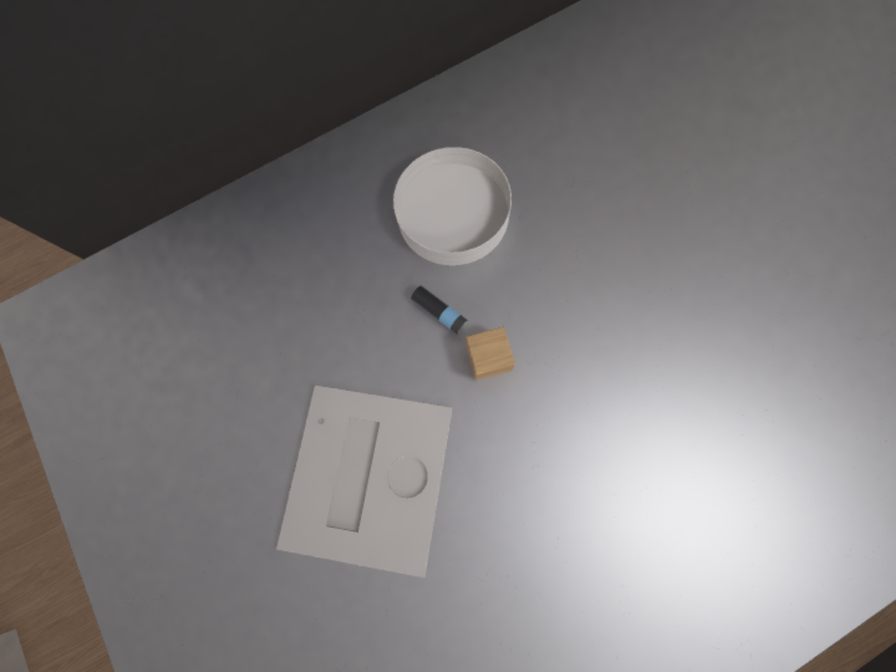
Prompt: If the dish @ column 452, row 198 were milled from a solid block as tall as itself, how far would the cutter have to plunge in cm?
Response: 3.3 cm

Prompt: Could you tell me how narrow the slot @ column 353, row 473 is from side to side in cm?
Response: 3.5 cm

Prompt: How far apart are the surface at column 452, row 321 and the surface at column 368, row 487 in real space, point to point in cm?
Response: 20.3 cm

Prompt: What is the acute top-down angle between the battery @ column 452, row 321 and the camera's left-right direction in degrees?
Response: 39 degrees

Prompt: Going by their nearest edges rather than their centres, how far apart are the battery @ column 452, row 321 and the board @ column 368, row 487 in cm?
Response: 8.4 cm

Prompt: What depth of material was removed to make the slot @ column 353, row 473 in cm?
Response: 0.7 cm

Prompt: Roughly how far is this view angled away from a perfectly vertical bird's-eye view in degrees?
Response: 14 degrees

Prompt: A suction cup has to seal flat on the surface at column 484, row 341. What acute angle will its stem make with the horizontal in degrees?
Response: 90 degrees

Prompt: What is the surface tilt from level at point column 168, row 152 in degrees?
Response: 90 degrees

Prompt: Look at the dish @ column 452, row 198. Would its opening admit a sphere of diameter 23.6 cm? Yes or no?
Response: no

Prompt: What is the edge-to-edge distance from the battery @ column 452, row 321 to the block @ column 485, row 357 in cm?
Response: 1.5 cm

